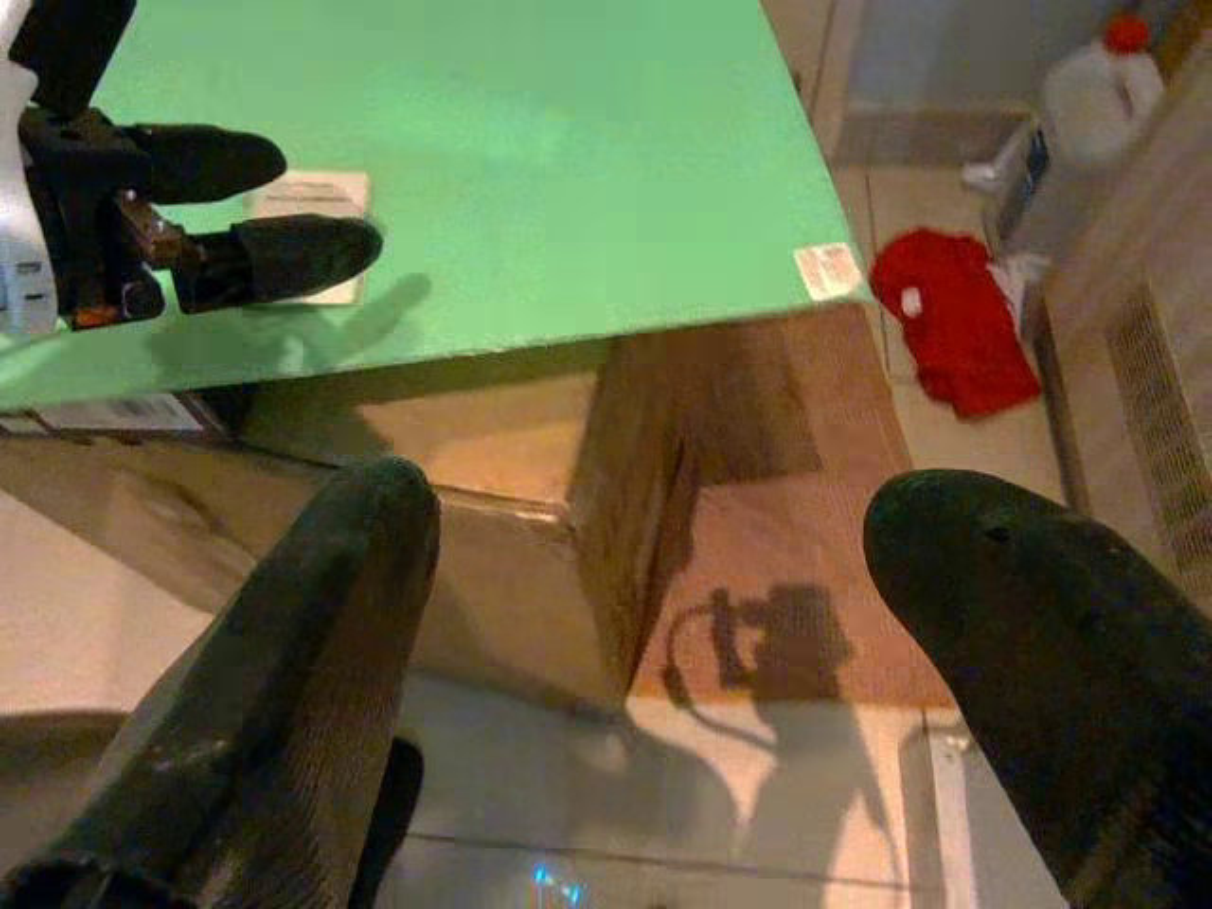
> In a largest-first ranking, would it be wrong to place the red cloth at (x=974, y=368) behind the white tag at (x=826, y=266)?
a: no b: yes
b
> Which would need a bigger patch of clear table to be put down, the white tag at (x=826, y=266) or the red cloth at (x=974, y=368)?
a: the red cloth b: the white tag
a
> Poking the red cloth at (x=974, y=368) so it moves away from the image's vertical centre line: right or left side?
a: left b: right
a
